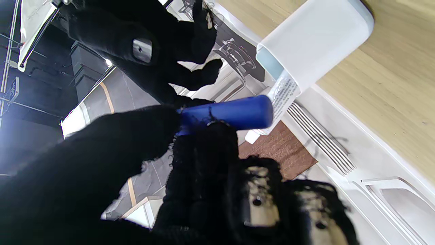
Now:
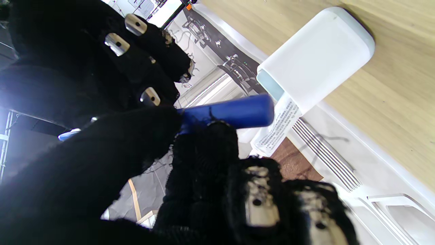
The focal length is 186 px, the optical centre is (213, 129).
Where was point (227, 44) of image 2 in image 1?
[224, 28]
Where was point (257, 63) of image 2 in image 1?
[254, 46]
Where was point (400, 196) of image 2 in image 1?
[394, 179]
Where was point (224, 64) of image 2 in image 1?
[220, 49]
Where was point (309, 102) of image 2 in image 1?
[307, 81]
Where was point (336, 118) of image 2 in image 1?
[332, 103]
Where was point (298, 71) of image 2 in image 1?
[297, 49]
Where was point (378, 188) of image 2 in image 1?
[370, 171]
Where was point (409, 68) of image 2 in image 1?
[406, 45]
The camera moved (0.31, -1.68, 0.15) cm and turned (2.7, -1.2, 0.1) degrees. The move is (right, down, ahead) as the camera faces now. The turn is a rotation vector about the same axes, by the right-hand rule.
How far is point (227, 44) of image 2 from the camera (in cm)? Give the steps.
Match in image 1: (224, 28)
Lens distortion: small
With the camera's turn undone = (224, 28) rotated by (-2.7, 1.2, -0.1) degrees = (227, 39)
Disparity in y = 39 - 44 = -5 px, too small to triangulate
Estimated depth ≈ 78.9 cm
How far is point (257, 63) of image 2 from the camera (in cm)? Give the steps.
Match in image 1: (254, 46)
Lens distortion: small
With the camera's turn undone = (254, 46) rotated by (-2.7, 1.2, -0.1) degrees = (257, 56)
Disparity in y = 56 - 63 = -7 px, too small to triangulate
Estimated depth ≈ 69.1 cm
